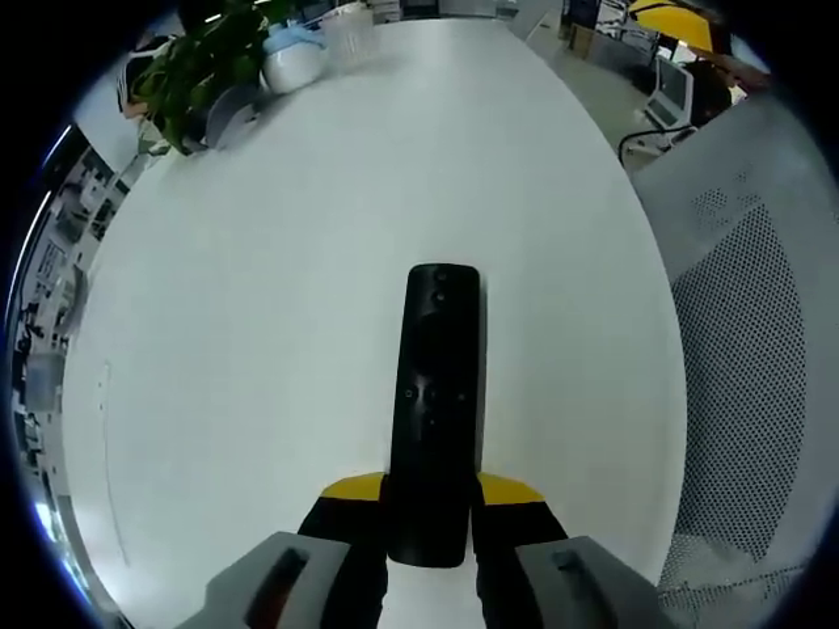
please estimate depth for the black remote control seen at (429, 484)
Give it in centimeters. 10.5 cm
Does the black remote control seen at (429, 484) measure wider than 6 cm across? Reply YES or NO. NO
